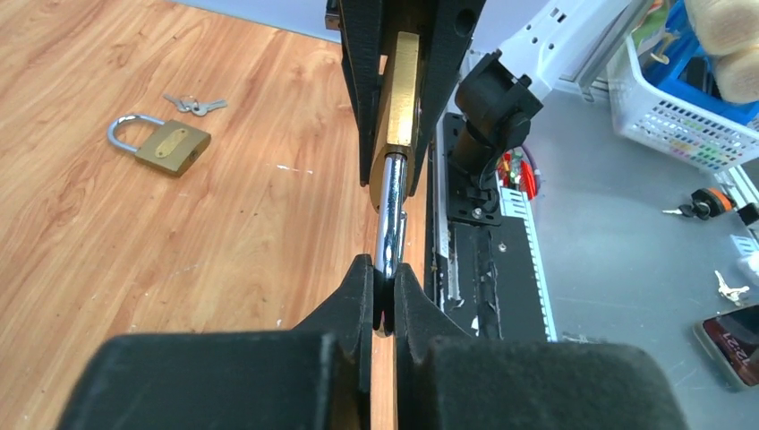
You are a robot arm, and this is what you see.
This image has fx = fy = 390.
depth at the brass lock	42.4cm
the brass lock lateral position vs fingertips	left by 23.8cm
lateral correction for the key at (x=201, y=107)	left
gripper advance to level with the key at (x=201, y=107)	33.0cm
